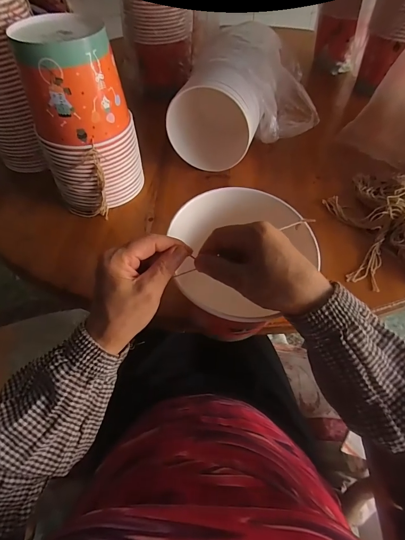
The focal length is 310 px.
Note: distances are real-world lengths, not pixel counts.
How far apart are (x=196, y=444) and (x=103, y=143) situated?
448mm

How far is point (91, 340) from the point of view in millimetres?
264

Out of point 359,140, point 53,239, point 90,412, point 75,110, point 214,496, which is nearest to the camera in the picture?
point 214,496

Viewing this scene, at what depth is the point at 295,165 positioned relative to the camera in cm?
66.2

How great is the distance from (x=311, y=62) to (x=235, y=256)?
39.65 inches

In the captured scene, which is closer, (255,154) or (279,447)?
(279,447)

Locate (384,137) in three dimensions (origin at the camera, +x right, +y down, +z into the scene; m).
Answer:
(0.361, -0.263, 0.618)

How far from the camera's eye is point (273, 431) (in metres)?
0.396

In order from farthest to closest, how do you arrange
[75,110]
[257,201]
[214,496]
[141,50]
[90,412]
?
[141,50] > [75,110] > [257,201] > [90,412] > [214,496]

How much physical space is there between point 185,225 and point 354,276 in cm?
29.0

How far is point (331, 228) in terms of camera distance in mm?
543

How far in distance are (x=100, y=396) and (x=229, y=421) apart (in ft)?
0.564

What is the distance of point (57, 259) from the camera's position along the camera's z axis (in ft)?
1.675

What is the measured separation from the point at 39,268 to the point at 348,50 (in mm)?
990

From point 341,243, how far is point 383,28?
0.598m

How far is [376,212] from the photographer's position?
1.738 feet

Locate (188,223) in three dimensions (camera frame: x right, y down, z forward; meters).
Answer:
(-0.015, -0.052, 0.346)

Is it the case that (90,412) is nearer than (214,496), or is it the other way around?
(214,496)

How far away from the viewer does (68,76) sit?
42.0 centimetres

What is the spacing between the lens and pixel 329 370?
0.258 metres

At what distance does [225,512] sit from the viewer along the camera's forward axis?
21.7 centimetres

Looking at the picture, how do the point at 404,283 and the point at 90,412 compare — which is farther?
the point at 404,283

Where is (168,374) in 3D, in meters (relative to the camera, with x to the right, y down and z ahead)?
(-0.059, 0.184, 0.547)
